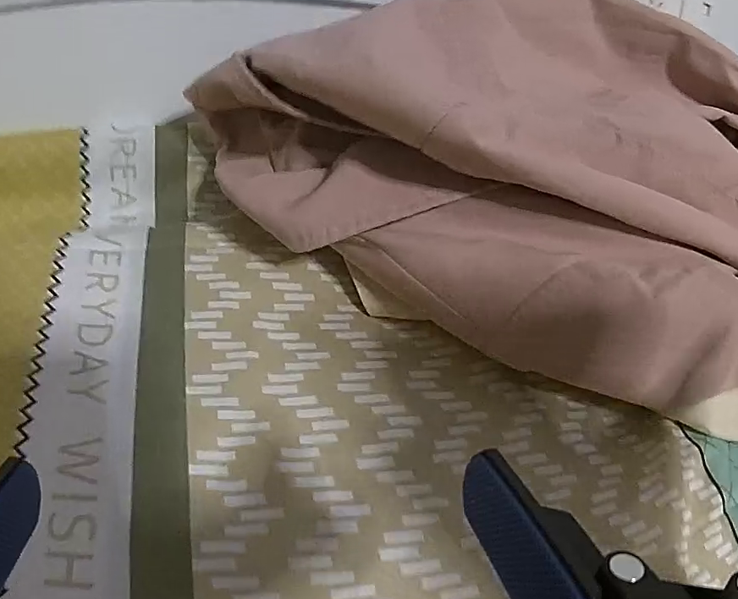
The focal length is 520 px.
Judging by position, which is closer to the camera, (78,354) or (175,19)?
(78,354)

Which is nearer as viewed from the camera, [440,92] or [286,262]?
[440,92]

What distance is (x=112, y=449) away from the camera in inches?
7.53

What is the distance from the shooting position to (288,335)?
0.873 ft

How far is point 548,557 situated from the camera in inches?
3.20

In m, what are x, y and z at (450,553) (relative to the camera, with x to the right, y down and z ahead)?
(0.036, 0.098, 0.190)

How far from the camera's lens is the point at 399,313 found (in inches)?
11.48

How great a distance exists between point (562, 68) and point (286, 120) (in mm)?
175

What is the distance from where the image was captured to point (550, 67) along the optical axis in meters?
0.287

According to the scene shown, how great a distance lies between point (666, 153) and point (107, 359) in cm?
32.4

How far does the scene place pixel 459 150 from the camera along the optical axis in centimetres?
24.2

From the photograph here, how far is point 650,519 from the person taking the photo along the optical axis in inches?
8.78

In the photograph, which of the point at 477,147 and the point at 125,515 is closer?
the point at 125,515

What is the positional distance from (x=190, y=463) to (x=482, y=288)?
0.525 feet

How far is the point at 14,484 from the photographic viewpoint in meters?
0.087

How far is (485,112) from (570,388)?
0.502 feet

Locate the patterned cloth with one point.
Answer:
[374, 492]

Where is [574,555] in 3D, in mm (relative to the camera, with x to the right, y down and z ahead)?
(38, 42, 79)
